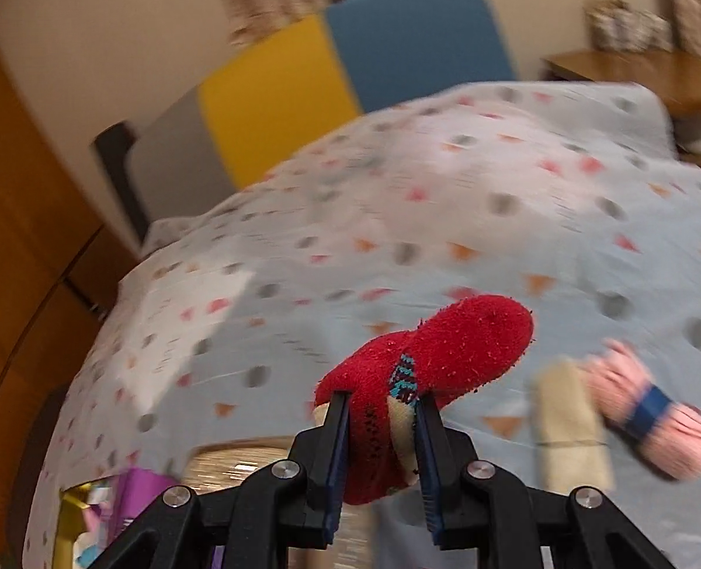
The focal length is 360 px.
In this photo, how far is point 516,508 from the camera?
0.185 ft

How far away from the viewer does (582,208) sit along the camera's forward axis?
1.078 feet

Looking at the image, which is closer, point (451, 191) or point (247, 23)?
point (451, 191)

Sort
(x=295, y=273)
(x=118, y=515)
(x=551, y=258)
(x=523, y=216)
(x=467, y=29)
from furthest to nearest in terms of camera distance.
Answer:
(x=467, y=29) → (x=295, y=273) → (x=523, y=216) → (x=551, y=258) → (x=118, y=515)

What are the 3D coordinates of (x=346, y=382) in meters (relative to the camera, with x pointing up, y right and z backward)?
(-0.030, -0.001, -0.106)

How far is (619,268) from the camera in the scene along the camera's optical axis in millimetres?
281

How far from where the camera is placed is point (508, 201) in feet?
1.183

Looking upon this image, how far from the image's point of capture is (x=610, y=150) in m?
0.393

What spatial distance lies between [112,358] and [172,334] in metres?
0.195

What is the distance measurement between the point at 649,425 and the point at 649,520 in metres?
0.071

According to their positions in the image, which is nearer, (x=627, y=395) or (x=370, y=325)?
(x=627, y=395)

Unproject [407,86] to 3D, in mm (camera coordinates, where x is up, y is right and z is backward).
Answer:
(447, 118, -713)

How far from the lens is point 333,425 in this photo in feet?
0.294

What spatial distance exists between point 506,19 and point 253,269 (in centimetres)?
100.3

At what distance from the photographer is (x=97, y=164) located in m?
1.178

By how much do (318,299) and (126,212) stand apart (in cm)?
106.4

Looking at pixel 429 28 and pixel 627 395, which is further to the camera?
pixel 429 28

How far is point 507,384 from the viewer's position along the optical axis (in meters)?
0.267

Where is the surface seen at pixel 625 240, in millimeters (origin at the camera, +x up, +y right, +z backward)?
(52, 289, -297)

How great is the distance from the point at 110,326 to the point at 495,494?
105.2 centimetres

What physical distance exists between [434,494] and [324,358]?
1.009 feet

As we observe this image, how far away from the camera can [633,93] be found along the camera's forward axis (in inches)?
16.40

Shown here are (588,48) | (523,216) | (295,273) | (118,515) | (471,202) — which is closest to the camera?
(118,515)
